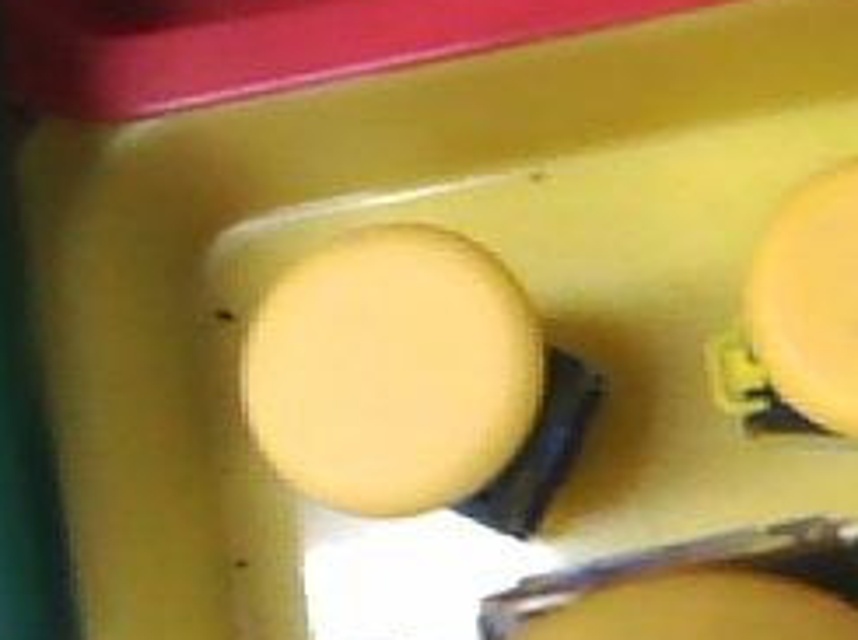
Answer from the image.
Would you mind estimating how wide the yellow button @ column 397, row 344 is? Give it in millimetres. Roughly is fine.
38
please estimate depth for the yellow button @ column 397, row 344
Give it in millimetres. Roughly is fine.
217
